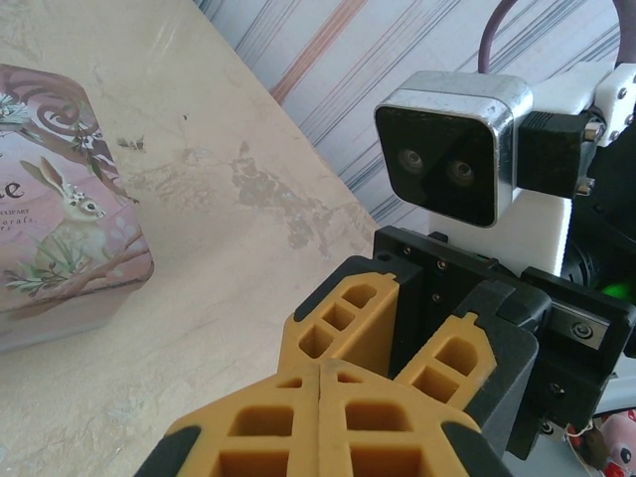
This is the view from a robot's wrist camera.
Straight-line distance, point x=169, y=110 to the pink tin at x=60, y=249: 0.304 meters.
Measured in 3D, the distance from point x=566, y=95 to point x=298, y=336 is 0.109 meters.
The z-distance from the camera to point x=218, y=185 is 0.468 meters.
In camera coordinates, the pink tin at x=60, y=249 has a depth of 0.226 meters.
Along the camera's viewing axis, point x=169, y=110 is 0.480 meters out.
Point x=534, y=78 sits 0.561 meters from the camera.
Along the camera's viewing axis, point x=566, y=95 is 0.110 meters out.
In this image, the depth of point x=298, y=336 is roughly 0.128 meters.
